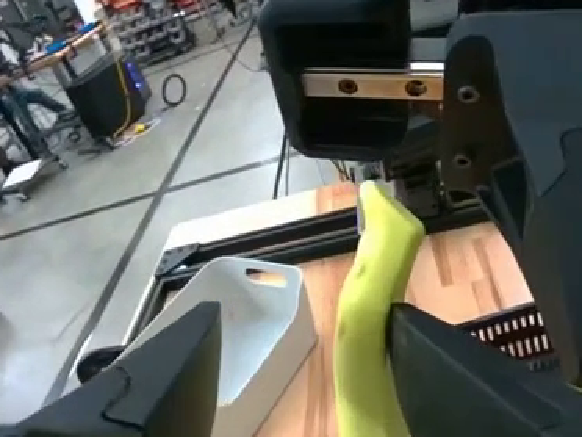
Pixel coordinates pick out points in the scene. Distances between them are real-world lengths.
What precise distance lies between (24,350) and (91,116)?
7.842ft

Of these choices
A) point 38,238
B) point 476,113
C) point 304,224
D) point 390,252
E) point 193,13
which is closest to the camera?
point 390,252

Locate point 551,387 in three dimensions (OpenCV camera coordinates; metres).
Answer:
(0.035, 0.023, 0.070)

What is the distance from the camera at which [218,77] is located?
4.745 meters

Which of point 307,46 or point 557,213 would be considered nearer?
point 557,213

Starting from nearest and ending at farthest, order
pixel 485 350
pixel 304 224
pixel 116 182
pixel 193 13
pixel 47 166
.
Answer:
pixel 485 350
pixel 304 224
pixel 116 182
pixel 47 166
pixel 193 13

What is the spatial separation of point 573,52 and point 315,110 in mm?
81

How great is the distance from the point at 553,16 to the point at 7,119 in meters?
4.471

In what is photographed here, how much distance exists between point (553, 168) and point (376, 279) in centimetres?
4.5

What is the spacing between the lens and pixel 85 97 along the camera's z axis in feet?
13.155

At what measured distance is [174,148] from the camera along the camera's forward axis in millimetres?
3688

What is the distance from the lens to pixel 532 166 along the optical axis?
0.365ft

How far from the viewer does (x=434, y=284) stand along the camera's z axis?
1.813 ft

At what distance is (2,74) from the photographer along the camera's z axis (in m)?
3.630

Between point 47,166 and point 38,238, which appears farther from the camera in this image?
point 47,166

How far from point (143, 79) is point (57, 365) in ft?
10.663

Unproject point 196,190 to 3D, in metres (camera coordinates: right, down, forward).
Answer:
(-0.570, -0.167, 3.002)

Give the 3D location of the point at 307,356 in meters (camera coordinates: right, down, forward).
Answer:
(0.016, 0.140, 0.514)

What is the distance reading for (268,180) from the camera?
109.58 inches

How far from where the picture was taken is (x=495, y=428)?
0.067 m

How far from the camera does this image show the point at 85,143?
14.884 feet

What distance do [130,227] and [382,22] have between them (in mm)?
2893

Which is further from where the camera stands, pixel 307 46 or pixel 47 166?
pixel 47 166
